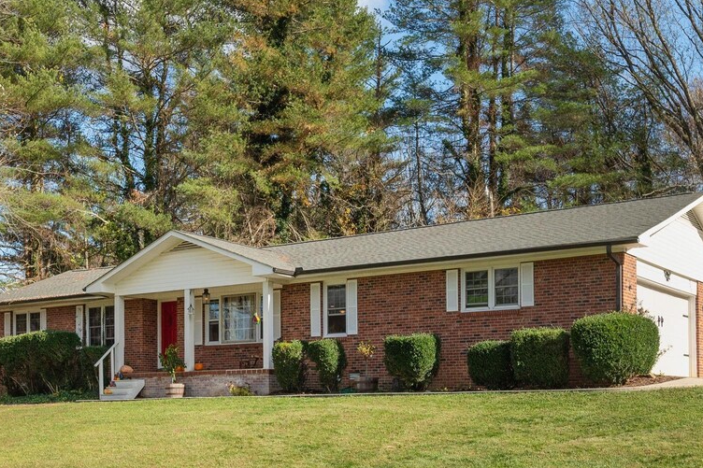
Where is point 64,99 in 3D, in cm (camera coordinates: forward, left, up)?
(3265, 1015, 475)

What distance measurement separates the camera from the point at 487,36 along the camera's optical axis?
38472 millimetres

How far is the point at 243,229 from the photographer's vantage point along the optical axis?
1424 inches

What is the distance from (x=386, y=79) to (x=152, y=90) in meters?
10.0

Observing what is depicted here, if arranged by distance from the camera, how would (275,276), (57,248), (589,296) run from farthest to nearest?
(57,248), (275,276), (589,296)

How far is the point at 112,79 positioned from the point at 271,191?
735 cm

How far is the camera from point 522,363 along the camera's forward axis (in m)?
18.7

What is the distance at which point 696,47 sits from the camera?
119 feet

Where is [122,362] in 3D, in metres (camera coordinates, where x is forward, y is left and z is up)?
(25.43, 6.32, -3.57)

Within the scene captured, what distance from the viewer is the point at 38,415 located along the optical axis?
19.4m

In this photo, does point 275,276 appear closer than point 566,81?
Yes

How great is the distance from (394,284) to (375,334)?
1283 mm

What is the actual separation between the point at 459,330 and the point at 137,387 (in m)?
8.57

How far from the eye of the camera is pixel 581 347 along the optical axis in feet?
58.1

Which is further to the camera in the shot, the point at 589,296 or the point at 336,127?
the point at 336,127

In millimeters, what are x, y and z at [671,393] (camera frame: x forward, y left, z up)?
(15972, -5513, -2754)

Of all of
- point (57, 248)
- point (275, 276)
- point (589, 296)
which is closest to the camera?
point (589, 296)

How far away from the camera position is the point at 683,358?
22688 millimetres

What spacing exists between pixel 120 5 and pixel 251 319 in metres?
19.8

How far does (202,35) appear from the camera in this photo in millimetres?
36884

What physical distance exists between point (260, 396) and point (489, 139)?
21180mm

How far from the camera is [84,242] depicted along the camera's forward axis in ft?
117
